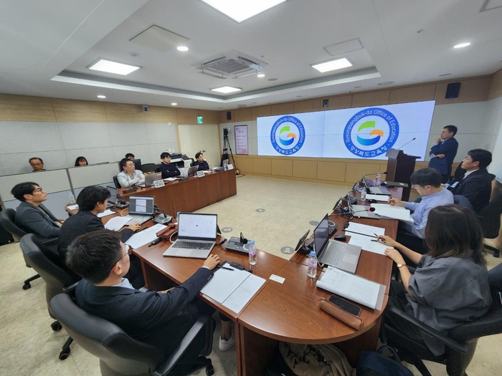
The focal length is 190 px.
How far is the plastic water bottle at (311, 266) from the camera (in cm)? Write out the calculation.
Edges: (313, 250), (311, 278)
True span across the line of sight ≈ 19.5 cm
Span in pixels = √((313 - 311)² + (278 - 250)²) = 28 px
Depth = focal length · true span / span in pixels = 190 · 19.5 / 28 = 132.3 cm
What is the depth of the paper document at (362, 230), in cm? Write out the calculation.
Edges: (344, 226), (384, 234)
True span across the line of sight ≈ 40.6 cm
Span in pixels = √((384 - 344)² + (234 - 226)²) = 41 px
Depth = focal length · true span / span in pixels = 190 · 40.6 / 41 = 188.1 cm
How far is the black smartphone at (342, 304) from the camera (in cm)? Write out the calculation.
Edges: (329, 297), (360, 313)
True span across the line of sight ≈ 19.4 cm
Span in pixels = √((360 - 329)² + (313 - 297)²) = 35 px
Depth = focal length · true span / span in pixels = 190 · 19.4 / 35 = 105.3 cm
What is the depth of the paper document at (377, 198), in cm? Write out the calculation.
Edges: (365, 196), (389, 199)
True span across the line of sight ≈ 34.0 cm
Span in pixels = √((389 - 365)² + (199 - 196)²) = 24 px
Depth = focal length · true span / span in pixels = 190 · 34.0 / 24 = 269.2 cm
